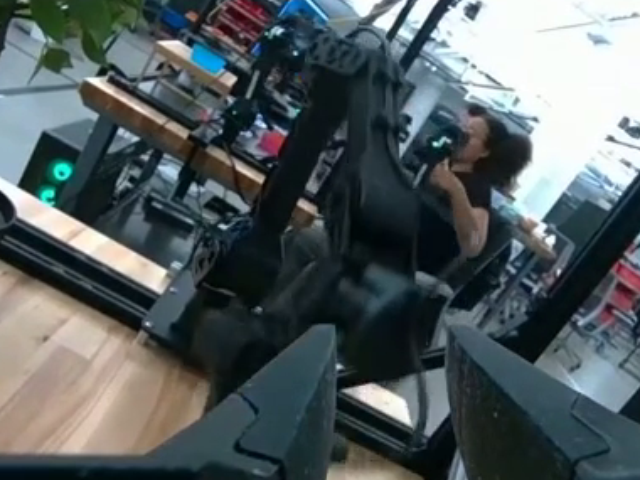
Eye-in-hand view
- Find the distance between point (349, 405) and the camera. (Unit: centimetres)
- 75.3 centimetres
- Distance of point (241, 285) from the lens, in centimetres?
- 64.9 centimetres
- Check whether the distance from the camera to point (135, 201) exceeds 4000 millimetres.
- no
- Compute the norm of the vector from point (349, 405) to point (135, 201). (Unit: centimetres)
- 225.5 centimetres
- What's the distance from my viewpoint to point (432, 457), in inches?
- 28.6 inches
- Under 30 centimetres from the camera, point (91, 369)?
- no
